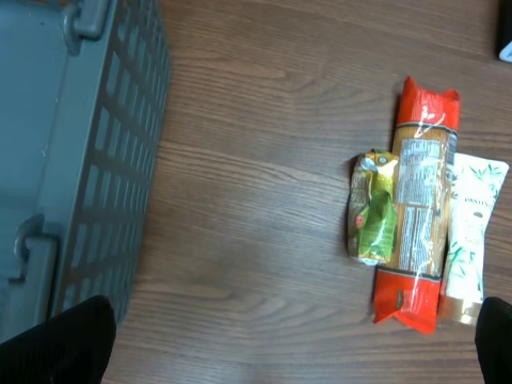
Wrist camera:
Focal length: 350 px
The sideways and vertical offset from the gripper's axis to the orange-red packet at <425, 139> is 16.3 centimeters to the right and 5.4 centimeters down.
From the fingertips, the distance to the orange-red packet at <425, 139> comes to 37.6 centimeters.
